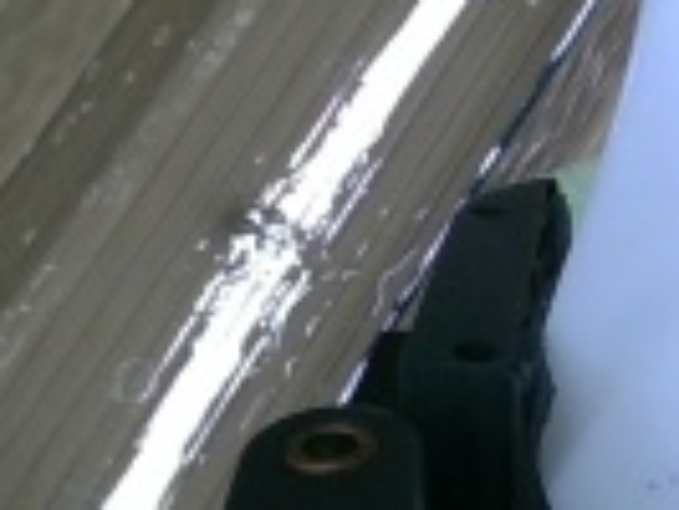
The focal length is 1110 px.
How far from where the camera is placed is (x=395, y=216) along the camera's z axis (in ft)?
1.125

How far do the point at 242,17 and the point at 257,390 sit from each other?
11.9 centimetres

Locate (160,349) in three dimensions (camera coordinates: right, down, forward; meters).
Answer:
(-0.050, 0.028, 0.353)

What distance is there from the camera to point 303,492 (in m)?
0.070

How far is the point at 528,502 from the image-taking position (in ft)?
0.263

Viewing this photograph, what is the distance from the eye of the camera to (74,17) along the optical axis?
0.365 m

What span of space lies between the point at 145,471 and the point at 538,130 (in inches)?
6.15

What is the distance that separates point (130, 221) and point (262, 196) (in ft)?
0.135

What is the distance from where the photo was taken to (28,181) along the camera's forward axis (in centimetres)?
37.5

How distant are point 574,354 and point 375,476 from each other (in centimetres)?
2.4

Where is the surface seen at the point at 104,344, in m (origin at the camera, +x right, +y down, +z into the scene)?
(-0.066, 0.026, 0.357)

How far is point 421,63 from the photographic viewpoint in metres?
0.351

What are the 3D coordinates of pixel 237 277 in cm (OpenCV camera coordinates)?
(-2.8, 0.7, 35.2)

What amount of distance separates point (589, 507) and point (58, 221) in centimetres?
30.4

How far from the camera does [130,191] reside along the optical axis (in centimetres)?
36.6

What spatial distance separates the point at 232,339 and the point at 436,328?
0.879ft

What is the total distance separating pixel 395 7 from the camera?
357mm

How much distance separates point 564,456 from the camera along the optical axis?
8.5cm
